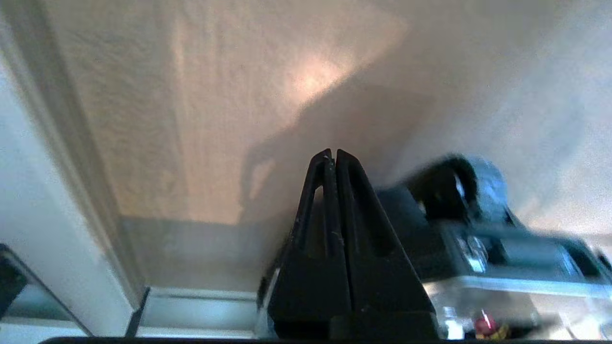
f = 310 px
**Question:** What depth would a depth sensor at the camera report for the spot at (277,102)?
[A] 46.6cm
[B] 22.0cm
**Answer:** [A]

**Question:** What's the z-distance of the spot at (21,95) from the camera?
[A] 80.6cm
[B] 16.9cm
[C] 36.9cm
[D] 7.7cm
**Answer:** [C]

**Question:** What depth does the camera see the spot at (6,173) at?
[A] 16.3cm
[B] 24.4cm
[C] 36.7cm
**Answer:** [C]

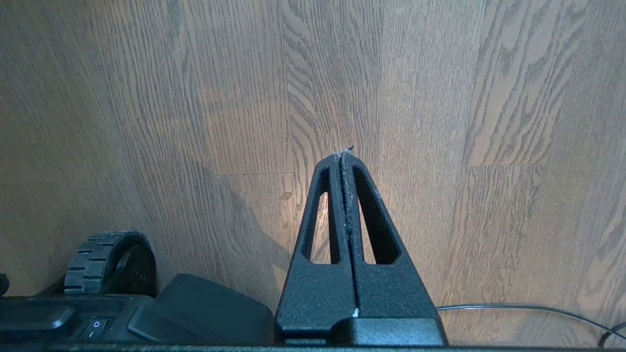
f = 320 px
**Question:** What depth would a depth sensor at the camera report for the spot at (417,48)?
[A] 39.5cm
[B] 62.6cm
**Answer:** [A]

**Question:** What's the z-distance of the spot at (33,36) from the camera?
[A] 82.9cm
[B] 40.4cm
**Answer:** [B]

**Question:** What depth does the camera see the spot at (176,195) at?
[A] 108.1cm
[B] 49.6cm
**Answer:** [B]

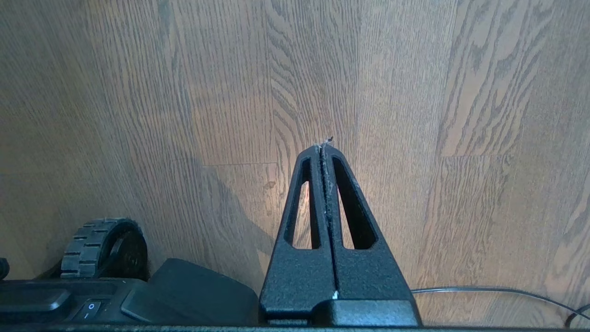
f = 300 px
**Question:** What depth would a depth sensor at the camera report for the spot at (554,60)?
[A] 94.8cm
[B] 145.9cm
[C] 61.6cm
[D] 40.1cm
**Answer:** [D]

**Question:** What's the z-distance of the spot at (87,54) from the camera?
[A] 7.0cm
[B] 12.6cm
[C] 22.9cm
[D] 41.4cm
**Answer:** [D]

**Question:** What depth does the camera see the spot at (209,246) at?
[A] 54.7cm
[B] 235.8cm
[C] 113.5cm
[D] 489.8cm
**Answer:** [A]

